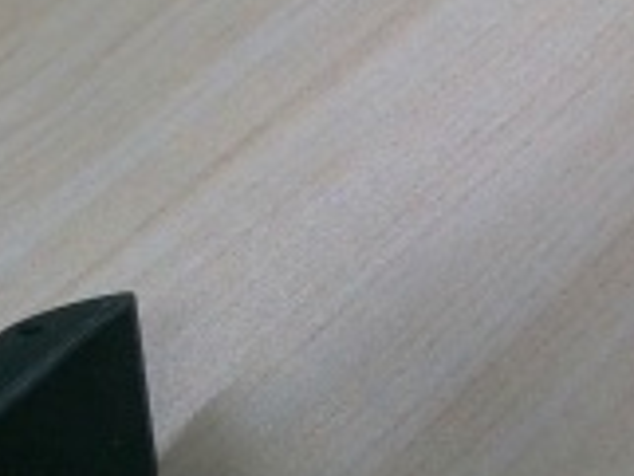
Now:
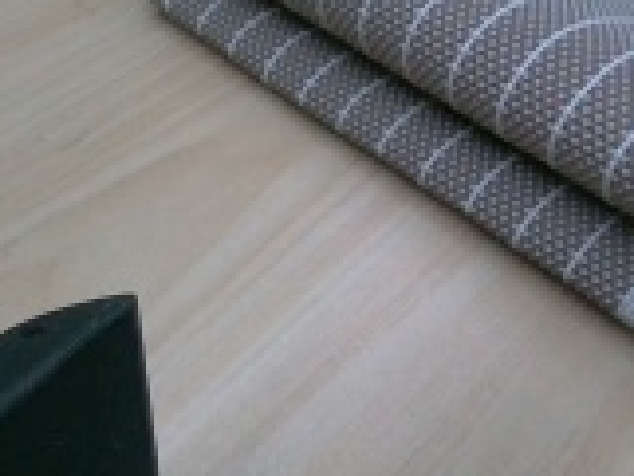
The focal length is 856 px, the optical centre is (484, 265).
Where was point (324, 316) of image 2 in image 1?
out of view
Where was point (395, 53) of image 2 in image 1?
out of view
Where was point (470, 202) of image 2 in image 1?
out of view
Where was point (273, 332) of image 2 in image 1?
out of view
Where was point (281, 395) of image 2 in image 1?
[359, 31]
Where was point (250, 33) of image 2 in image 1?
out of view
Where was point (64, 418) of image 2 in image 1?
on the gripper
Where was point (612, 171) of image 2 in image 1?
out of view
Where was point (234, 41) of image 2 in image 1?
out of view
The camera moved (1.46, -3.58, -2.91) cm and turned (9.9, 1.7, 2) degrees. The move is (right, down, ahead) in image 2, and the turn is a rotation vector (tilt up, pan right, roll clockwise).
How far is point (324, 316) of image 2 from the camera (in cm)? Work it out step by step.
Same point in image 1: out of view, so can't triangulate
Depth by eye ~ 16.8 cm
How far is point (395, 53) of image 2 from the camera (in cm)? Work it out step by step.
Same point in image 1: out of view, so can't triangulate
Depth by eye ~ 17.6 cm
